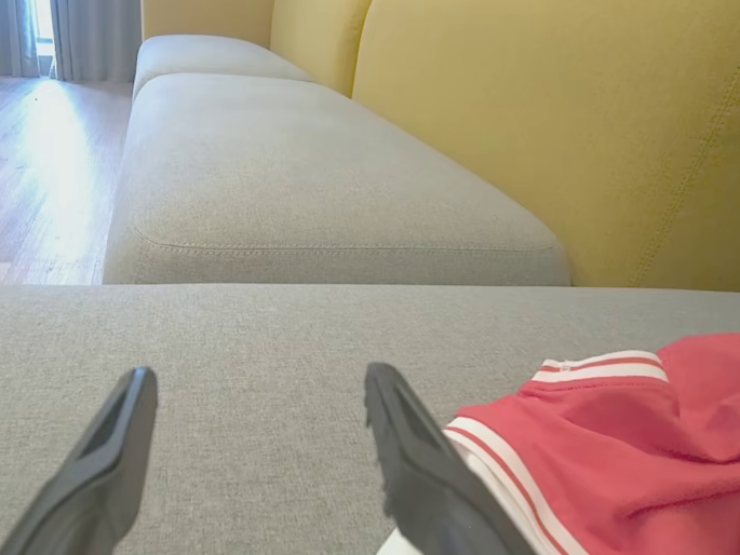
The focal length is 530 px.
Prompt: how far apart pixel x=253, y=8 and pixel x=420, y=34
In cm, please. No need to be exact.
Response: 167 cm

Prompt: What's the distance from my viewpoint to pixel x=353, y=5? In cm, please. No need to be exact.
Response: 161 cm

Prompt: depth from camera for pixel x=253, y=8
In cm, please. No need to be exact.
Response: 256 cm

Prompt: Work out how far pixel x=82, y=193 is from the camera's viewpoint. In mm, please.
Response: 1504 mm

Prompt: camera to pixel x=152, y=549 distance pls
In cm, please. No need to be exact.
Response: 18 cm

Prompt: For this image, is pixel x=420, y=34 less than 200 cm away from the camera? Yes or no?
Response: yes

